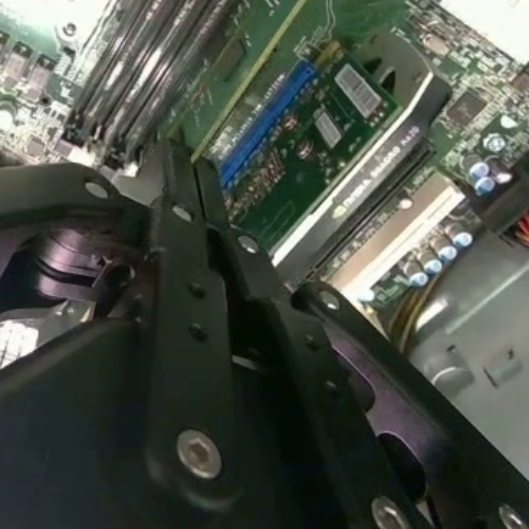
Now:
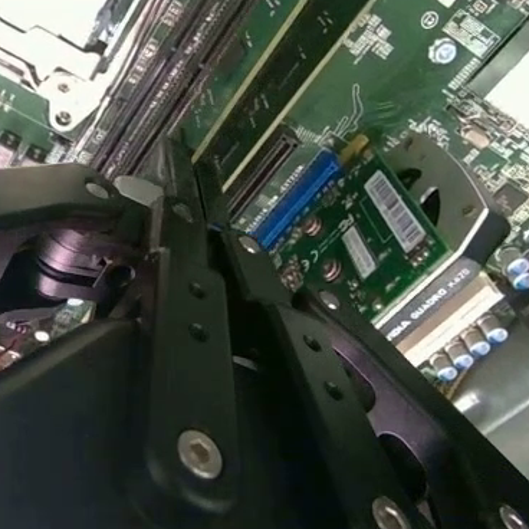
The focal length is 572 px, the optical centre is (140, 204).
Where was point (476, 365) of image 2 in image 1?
[445, 271]
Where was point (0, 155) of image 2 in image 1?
[13, 63]
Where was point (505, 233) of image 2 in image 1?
[448, 95]
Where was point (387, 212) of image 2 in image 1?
[352, 93]
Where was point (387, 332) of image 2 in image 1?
[351, 191]
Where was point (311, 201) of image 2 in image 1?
[290, 104]
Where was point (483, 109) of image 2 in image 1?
[442, 20]
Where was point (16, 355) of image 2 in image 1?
hidden
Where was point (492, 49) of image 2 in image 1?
out of view
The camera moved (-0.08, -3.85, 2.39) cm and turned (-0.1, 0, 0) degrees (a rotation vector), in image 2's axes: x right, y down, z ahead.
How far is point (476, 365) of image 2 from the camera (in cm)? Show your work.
Match in image 1: (445, 271)
Lens distortion: small
Without the rotation = (445, 271) rotated by (0.1, 0, 0) degrees = (445, 270)
Disparity in y = 270 - 365 = -95 px
Pixels from centre = 270 - 204 = 66 px
Depth = (focal length * move down - pixels from centre * move ahead) / disparity = (572 * (-3.85) - 66 * 2.39) / (-95) = (-2202.2 - 157.74) / (-95) = -2359.94 / (-95) = 24.8 cm
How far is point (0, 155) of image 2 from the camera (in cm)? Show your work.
Match in image 1: (13, 63)
Lens distortion: small
Without the rotation = (13, 63) rotated by (0.1, 0, 0) degrees = (13, 62)
Disparity in y = 62 - 155 = -93 px
Pixels from centre = 62 - 204 = -142 px
Depth = (focal length * move down - pixels from centre * move ahead) / disparity = (572 * (-3.85) - (-142) * 2.39) / (-93) = (-2202.2 - (-339.38)) / (-93) = -1862.82 / (-93) = 20.0 cm
